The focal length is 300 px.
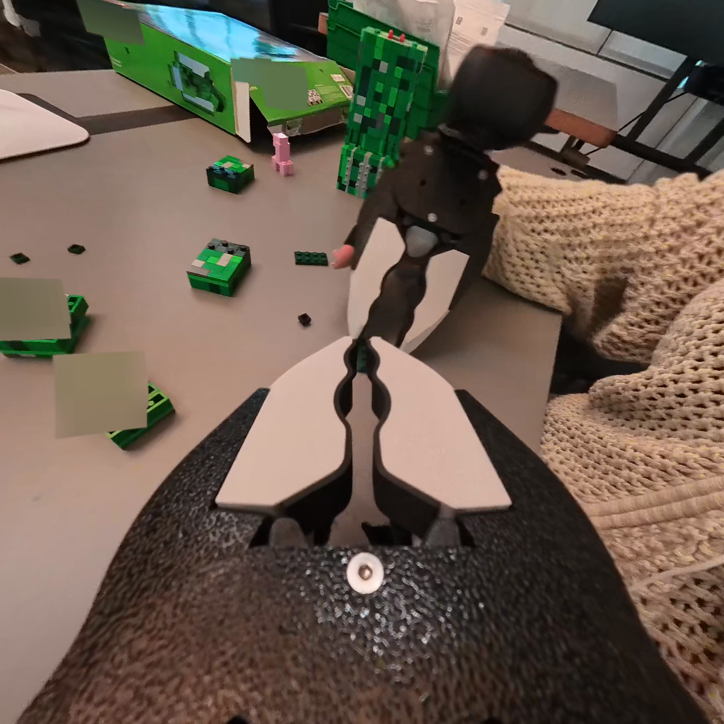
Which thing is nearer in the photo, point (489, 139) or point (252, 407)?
point (252, 407)

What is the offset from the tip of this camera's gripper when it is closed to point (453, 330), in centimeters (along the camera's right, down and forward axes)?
(8.5, -2.1, 13.9)

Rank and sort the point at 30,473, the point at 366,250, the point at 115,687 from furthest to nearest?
1. the point at 366,250
2. the point at 30,473
3. the point at 115,687

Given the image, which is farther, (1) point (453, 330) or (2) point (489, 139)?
(1) point (453, 330)

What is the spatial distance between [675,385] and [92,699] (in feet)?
0.900

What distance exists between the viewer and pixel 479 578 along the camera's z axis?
0.161ft

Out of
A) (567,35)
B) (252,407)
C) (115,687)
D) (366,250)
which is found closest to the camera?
(115,687)

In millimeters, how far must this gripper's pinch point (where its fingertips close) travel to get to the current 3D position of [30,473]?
178

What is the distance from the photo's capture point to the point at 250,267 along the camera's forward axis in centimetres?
27.6

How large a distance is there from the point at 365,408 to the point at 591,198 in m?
0.290

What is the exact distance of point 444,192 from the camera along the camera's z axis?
0.208 meters

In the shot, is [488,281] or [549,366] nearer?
[549,366]

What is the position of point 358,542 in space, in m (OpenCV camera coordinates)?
(-0.002, 0.097, 0.164)

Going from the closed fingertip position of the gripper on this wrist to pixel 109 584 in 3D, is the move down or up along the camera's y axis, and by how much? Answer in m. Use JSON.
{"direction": "down", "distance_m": 0.047}

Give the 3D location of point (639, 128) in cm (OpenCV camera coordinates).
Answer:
(186.4, -156.8, 204.2)

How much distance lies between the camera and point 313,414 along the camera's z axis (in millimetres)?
86

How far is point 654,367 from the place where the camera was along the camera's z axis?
8.36 inches

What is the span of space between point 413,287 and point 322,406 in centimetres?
24.4

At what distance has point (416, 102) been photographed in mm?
536

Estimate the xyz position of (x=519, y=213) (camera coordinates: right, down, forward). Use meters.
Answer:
(0.154, -0.145, 0.297)

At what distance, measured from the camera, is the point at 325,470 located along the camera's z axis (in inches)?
2.78

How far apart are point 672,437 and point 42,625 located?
33.1cm

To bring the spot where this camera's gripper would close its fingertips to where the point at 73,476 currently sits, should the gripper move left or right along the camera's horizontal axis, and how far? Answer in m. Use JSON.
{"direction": "left", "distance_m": 0.147}

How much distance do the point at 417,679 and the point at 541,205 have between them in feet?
1.171

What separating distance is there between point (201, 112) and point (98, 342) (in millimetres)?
414

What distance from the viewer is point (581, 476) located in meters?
0.215

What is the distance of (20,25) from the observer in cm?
181.2
